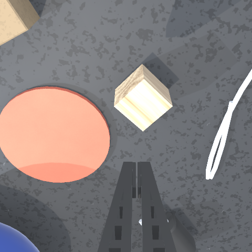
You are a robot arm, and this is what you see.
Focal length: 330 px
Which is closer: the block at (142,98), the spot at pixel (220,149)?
The block at (142,98)
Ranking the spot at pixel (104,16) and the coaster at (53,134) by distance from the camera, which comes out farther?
The coaster at (53,134)
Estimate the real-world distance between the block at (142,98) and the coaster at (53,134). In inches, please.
3.4 inches
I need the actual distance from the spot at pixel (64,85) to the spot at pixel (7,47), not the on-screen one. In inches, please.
1.9 inches
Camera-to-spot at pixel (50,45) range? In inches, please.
9.2 inches
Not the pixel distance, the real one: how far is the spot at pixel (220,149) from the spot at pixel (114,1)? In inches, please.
5.7 inches
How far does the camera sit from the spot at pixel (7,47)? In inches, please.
9.3 inches
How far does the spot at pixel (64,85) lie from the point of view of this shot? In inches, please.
9.8 inches
